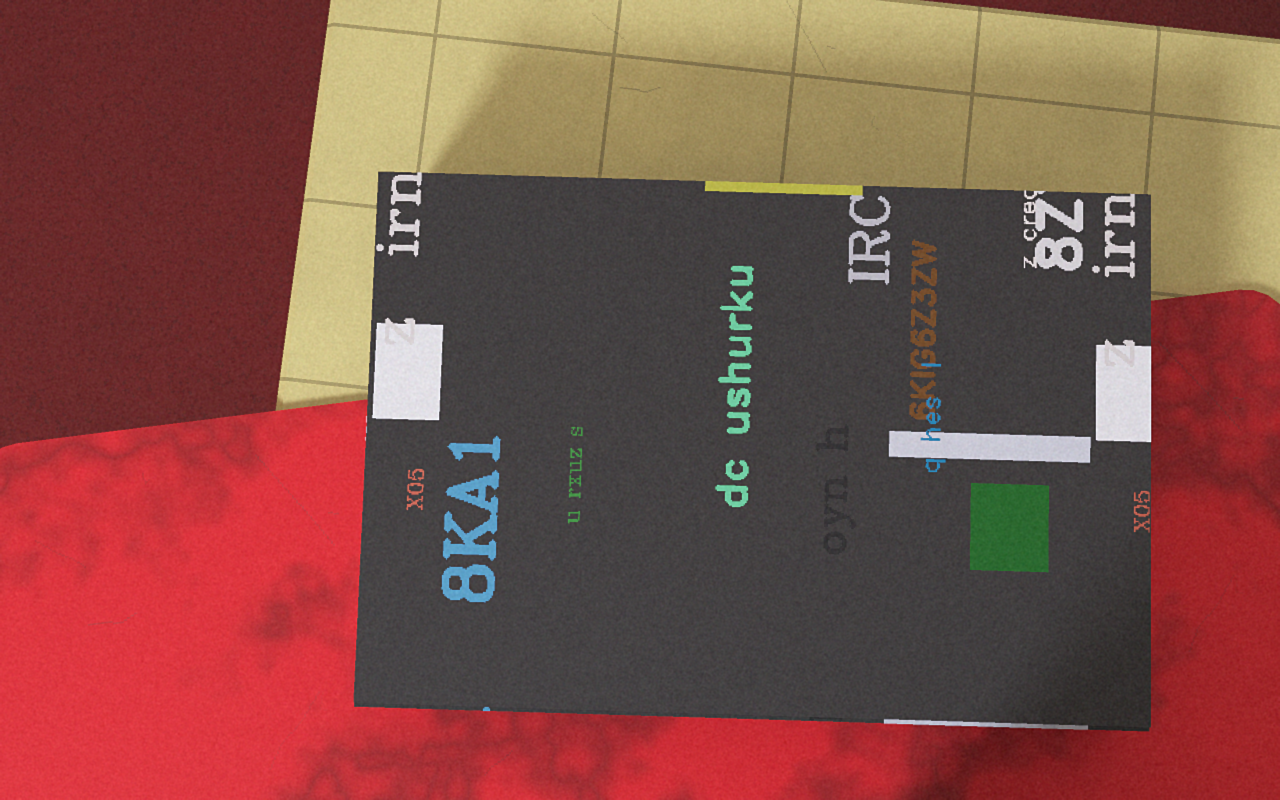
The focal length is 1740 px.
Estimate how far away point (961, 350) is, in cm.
40.9
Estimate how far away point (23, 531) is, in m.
0.44
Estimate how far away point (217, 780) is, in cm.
43.1
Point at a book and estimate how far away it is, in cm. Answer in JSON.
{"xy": [758, 452], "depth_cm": 40.6}
